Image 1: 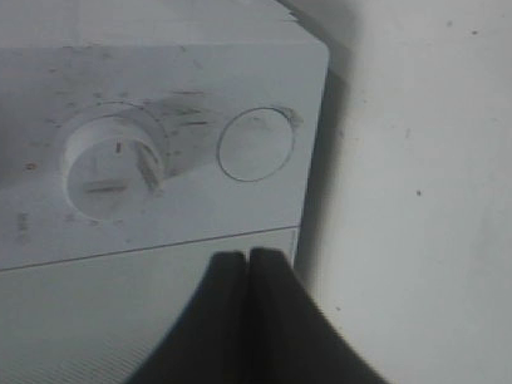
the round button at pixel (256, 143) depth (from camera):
26.8 centimeters.
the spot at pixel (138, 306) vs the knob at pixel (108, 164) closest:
The knob at pixel (108, 164).
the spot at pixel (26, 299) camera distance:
26.5 centimeters.
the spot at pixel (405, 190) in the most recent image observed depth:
25.4 centimeters.
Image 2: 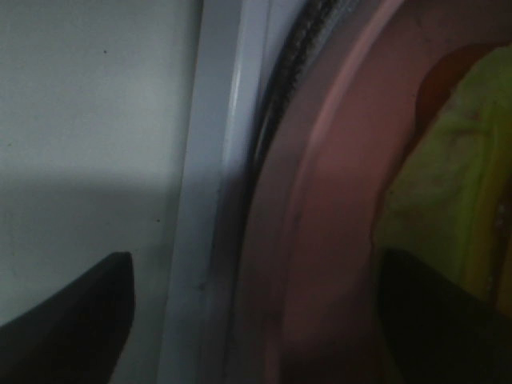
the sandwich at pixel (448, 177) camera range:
11.9 centimeters.
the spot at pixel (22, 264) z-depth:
13.1 centimeters.
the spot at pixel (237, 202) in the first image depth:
28.1 centimeters.
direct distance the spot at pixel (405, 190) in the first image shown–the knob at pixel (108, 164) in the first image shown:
11.7 centimeters.
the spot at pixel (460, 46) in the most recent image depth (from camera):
12.7 centimeters.
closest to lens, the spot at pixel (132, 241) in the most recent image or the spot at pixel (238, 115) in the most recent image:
The spot at pixel (238, 115) in the most recent image.
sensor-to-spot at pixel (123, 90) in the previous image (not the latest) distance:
23.3 centimeters.
